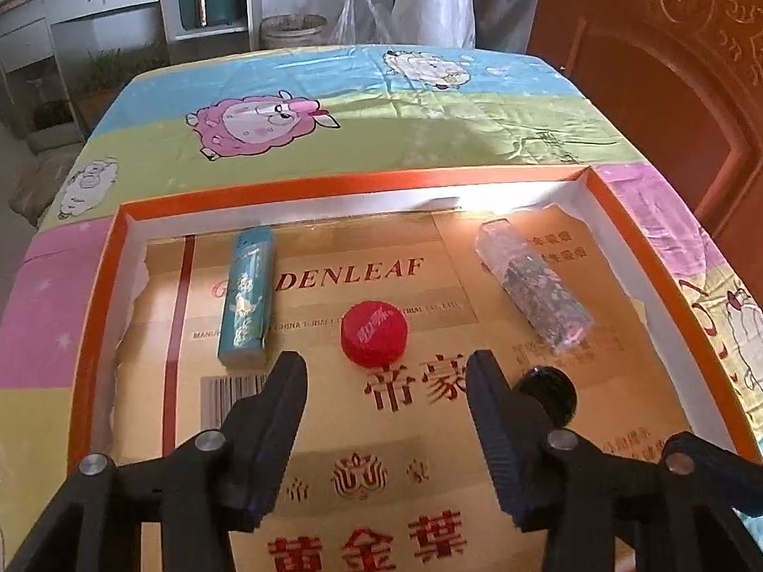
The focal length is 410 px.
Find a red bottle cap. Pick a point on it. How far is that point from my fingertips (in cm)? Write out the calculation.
Where the fingertips would meet: pixel (389, 361), depth: about 13.1 cm
Red bottle cap: pixel (372, 329), depth: about 17.6 cm
Forward = object depth - fingertip depth = 17.6 - 13.1 = 4.5 cm
Right of the fingertips: about -0.7 cm
Down from the fingertips: about -0.3 cm
Straight-line distance = sqrt(forward^2 + right^2 + down^2) = sqrt(4.5^2 + (-0.7)^2 + (-0.3)^2) = 4.6 cm
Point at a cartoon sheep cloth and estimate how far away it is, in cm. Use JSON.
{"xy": [257, 123], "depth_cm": 31.9}
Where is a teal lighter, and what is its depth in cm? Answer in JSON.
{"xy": [246, 313], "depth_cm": 17.7}
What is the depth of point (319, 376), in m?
0.173
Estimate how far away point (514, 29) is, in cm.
124.7
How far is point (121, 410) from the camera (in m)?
0.148
